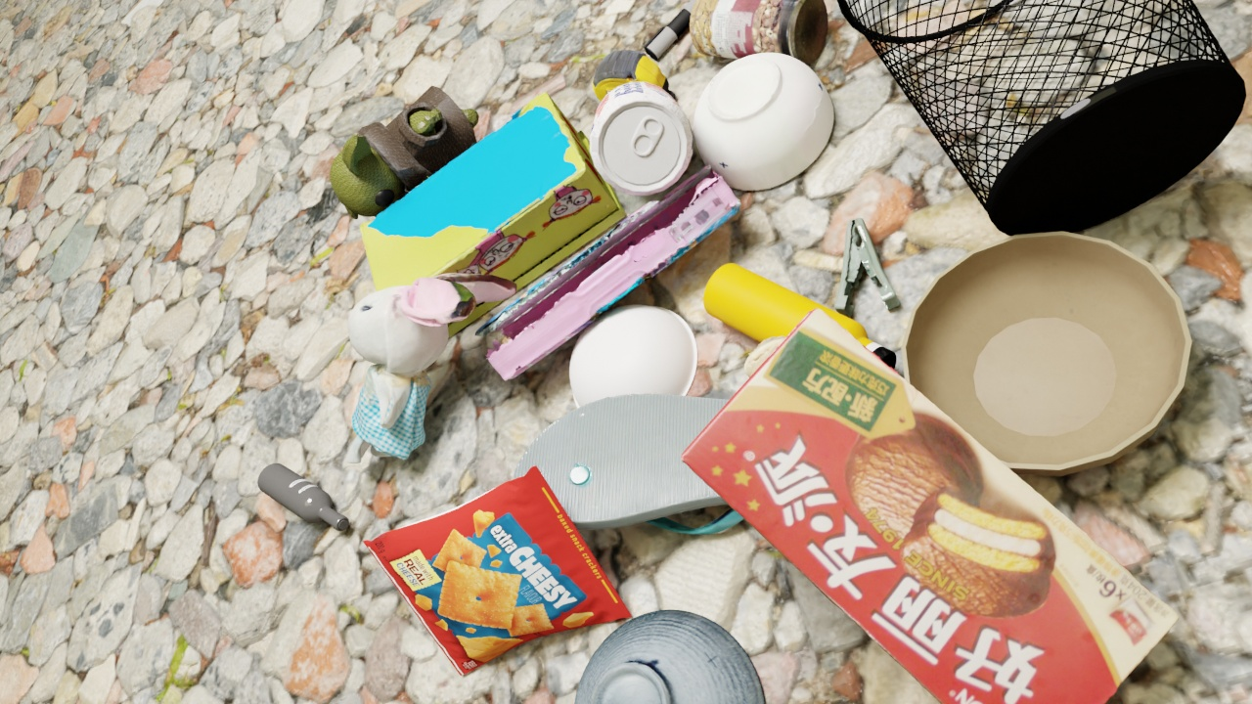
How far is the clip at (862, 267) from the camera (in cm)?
64.0
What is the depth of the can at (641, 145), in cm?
71.6
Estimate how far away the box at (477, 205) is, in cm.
80.4
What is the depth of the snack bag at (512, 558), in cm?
62.5
